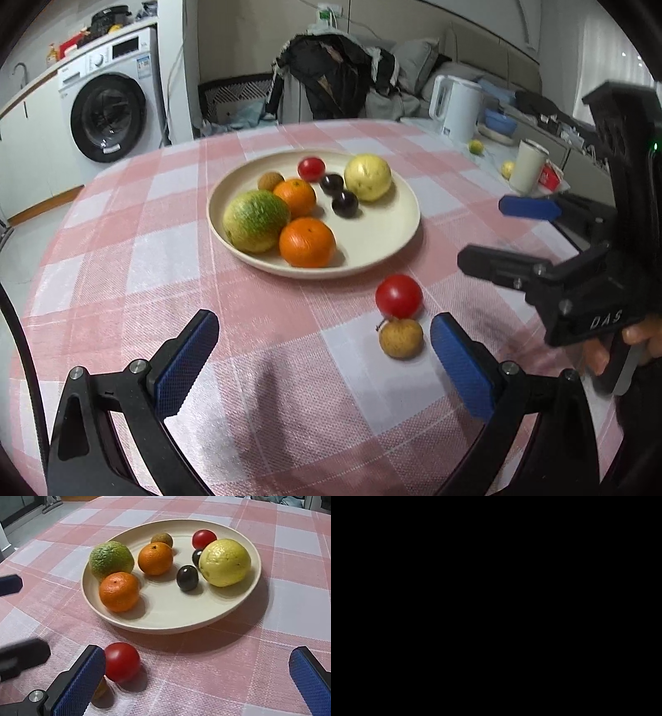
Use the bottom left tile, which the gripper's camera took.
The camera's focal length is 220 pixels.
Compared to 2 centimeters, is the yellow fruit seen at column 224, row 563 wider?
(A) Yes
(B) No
A

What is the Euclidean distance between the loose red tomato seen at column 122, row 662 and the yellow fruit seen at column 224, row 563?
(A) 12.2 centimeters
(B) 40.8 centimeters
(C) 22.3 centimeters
A

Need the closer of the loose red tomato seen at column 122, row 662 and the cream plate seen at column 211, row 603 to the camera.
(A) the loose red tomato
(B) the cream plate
A

